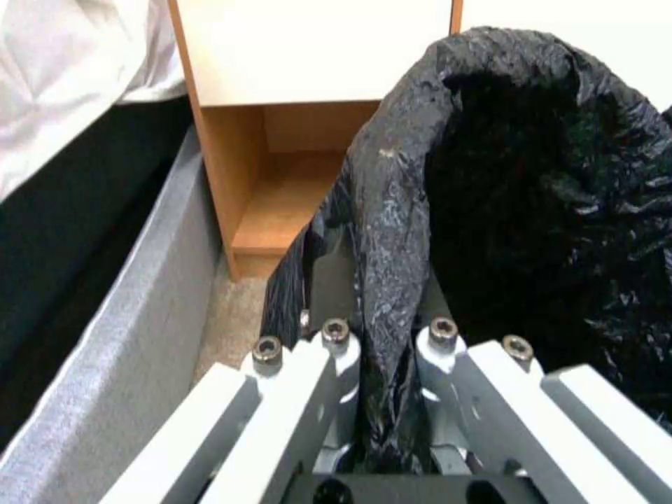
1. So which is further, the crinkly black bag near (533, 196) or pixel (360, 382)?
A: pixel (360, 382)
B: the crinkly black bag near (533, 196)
B
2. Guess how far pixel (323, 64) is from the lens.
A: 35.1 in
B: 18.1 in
B
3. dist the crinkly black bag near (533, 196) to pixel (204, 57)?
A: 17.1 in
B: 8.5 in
A
